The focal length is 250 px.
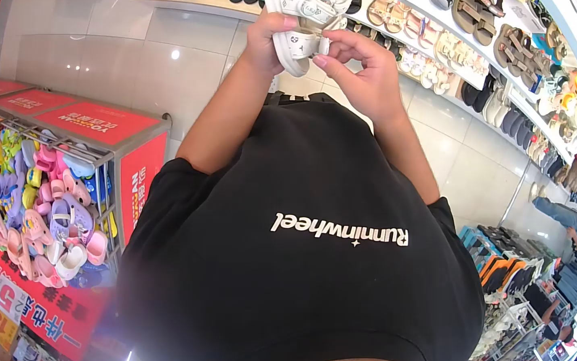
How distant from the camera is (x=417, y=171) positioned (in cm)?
33.3

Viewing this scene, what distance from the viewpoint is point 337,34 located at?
249 millimetres

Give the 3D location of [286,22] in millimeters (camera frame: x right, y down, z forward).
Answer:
(-4, -171, 230)

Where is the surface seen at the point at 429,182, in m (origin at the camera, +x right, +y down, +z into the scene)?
(0.230, 0.006, 0.358)

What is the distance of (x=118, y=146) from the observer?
82.5 centimetres

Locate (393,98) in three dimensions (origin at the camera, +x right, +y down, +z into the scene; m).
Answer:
(0.124, -0.097, 0.265)

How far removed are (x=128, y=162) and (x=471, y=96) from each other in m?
1.812

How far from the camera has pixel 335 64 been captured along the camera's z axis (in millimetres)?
263

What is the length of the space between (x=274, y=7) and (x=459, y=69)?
110.4cm

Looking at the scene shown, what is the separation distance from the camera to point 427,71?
117.9 centimetres

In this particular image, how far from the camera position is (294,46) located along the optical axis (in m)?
0.260

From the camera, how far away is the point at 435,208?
14.40 inches

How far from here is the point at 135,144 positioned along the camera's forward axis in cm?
93.2

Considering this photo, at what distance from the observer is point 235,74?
1.000ft

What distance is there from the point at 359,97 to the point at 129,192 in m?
1.096

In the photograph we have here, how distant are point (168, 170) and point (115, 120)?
42.15 inches

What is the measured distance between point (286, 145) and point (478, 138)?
204.2 cm

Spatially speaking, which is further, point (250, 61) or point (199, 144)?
point (199, 144)

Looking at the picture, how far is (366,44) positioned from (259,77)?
0.479ft
